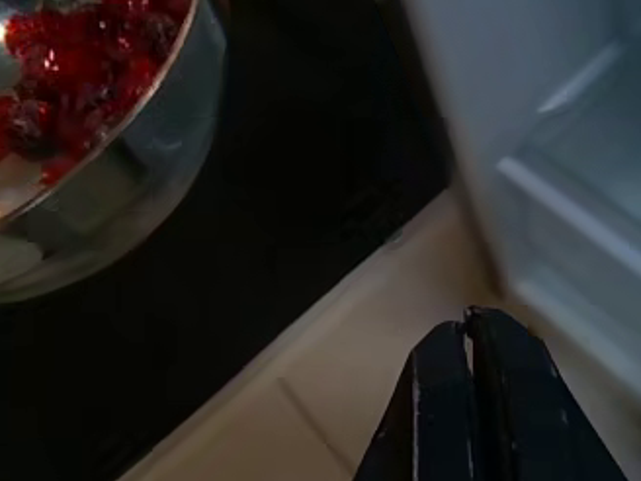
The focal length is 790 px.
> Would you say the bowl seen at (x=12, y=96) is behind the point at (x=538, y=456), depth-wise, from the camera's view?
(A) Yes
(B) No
A
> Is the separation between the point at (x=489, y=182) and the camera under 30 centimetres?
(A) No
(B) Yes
A
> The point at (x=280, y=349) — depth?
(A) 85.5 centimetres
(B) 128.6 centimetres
A
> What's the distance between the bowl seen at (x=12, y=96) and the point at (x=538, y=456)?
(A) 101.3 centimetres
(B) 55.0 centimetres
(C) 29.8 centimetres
C
